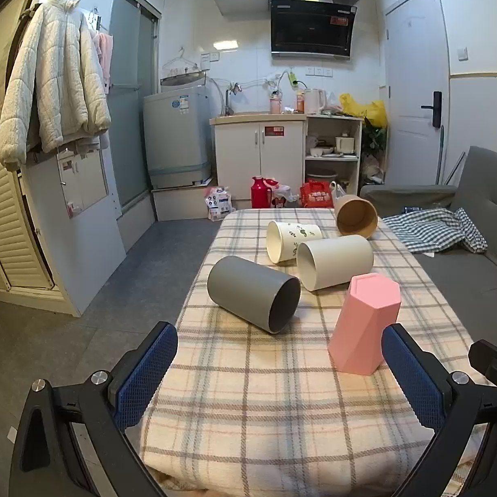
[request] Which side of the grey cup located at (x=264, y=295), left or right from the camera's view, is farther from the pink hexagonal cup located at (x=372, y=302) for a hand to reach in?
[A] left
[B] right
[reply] [A]
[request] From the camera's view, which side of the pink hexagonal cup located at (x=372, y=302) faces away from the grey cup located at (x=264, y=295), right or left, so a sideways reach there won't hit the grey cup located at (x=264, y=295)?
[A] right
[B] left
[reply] [A]
